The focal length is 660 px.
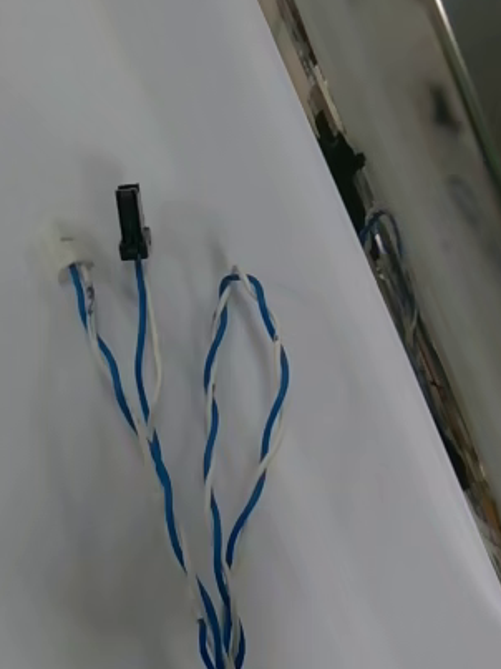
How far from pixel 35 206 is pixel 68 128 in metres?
0.014

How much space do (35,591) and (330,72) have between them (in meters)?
0.104

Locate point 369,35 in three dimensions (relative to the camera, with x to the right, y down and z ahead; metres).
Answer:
(0.017, -0.044, 0.100)

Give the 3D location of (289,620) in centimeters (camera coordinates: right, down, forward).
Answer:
(0.7, 5.3, 11.9)

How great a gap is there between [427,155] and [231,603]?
0.083 metres

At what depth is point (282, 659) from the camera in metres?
0.119

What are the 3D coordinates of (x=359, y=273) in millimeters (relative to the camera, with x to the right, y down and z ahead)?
(19, -11, 118)

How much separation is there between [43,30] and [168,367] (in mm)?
60

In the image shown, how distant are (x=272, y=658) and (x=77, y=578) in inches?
1.56

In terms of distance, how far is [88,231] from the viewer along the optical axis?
0.113 metres

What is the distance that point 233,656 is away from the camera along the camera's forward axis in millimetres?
118

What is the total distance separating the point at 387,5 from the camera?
0.310ft

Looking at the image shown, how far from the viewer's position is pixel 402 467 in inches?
4.74

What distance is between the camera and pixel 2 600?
0.113m

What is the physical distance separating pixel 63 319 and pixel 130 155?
0.030 metres

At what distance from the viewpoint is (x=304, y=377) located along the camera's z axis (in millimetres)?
118

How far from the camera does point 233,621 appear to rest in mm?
118

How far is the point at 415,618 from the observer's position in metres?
0.122
